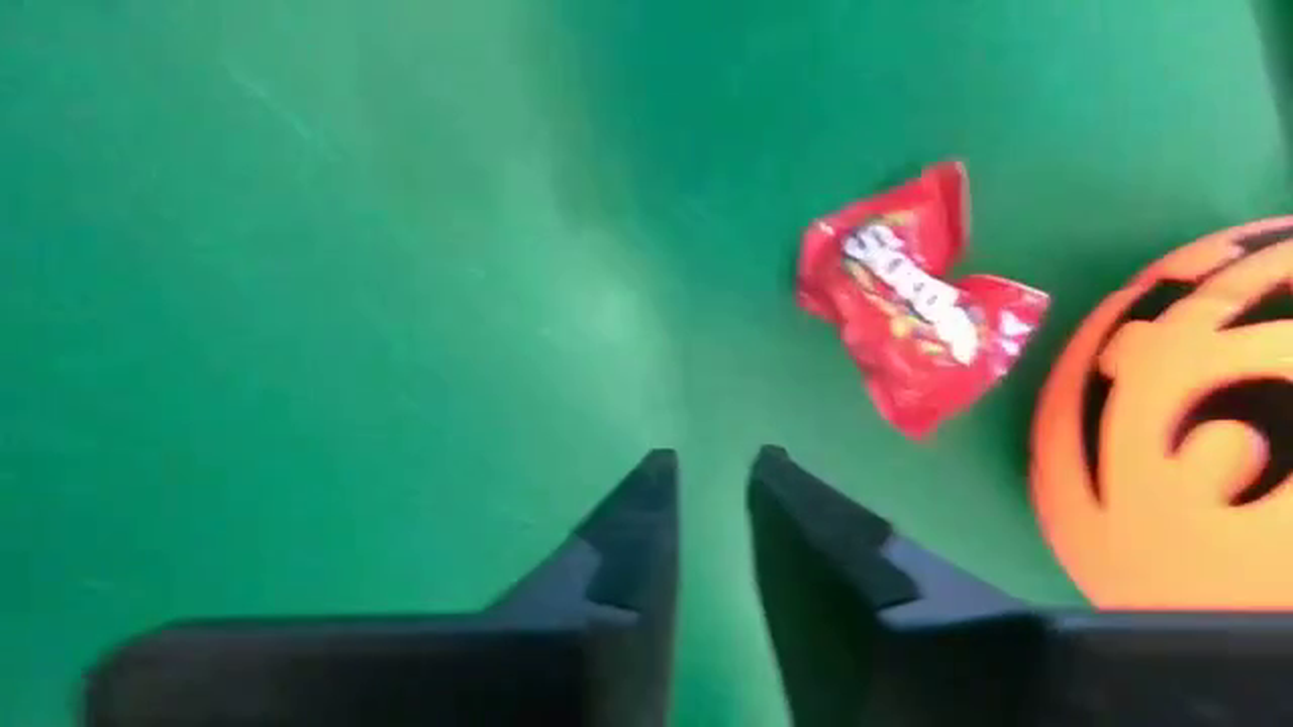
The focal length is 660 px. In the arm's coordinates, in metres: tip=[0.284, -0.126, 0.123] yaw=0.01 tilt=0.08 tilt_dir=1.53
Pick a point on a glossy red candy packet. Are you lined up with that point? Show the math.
Glossy red candy packet: pixel (936, 334)
Going straight down, the gripper lands at: (687, 316)
Gap right in the picture ≈ 0.075 m
Gap up in the picture ≈ 0.001 m
Picture right, in the arm's axes = (cos(yaw), sin(yaw)) = (cos(0.01), sin(0.01)) = (1.000, 0.010)
Picture up, in the arm's axes = (-sin(yaw), cos(yaw)) = (-0.010, 1.000)
Move = gap right * picture right + gap up * picture up = 0.075 * (1.000, 0.010) + 0.001 * (-0.010, 1.000) = (0.075, 0.002) m
Target = tip + move = (0.284, -0.126) + (0.075, 0.002) = (0.359, -0.124) m
Length of the move = sqrt(0.075^2 + 0.002^2) = 0.075 m
Lined up (within 0.02 m)? 0.075 >= 0.02, so no
